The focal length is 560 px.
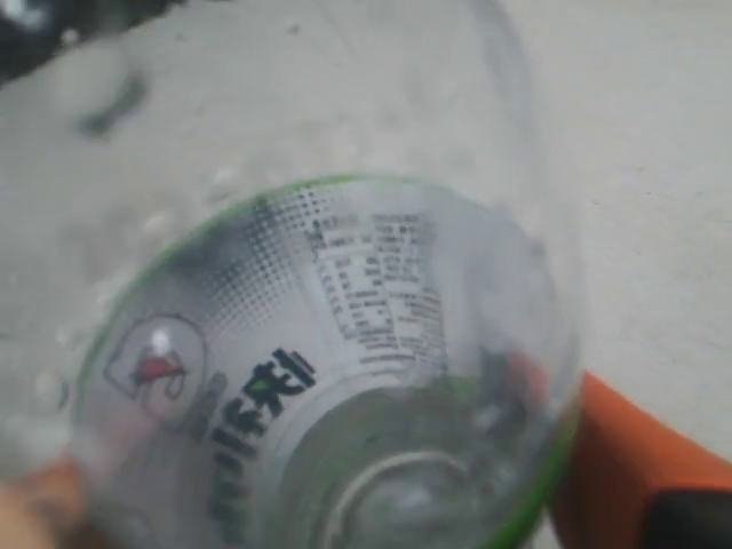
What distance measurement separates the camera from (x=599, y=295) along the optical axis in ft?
0.80

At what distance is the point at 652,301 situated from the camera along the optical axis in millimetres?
236

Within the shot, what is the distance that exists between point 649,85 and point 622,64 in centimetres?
2.8

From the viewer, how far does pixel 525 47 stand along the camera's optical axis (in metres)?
0.39

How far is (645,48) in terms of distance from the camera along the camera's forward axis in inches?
14.06

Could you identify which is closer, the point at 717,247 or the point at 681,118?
the point at 717,247

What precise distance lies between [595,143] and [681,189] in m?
0.05

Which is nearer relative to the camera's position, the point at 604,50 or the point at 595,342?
the point at 595,342

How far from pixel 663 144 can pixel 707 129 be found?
24 mm

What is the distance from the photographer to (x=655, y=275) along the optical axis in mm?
244

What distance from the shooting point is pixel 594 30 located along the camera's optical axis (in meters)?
0.38

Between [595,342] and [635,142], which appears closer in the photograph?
[595,342]

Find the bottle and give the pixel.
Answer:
[344,344]

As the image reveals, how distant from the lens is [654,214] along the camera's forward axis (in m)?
0.27

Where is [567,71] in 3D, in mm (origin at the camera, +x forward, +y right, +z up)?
(359, 129, 114)

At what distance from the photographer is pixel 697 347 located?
0.22 metres

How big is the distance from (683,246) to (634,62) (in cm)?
15.4

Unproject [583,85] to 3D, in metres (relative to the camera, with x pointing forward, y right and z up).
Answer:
(0.347, 0.134, 0.101)
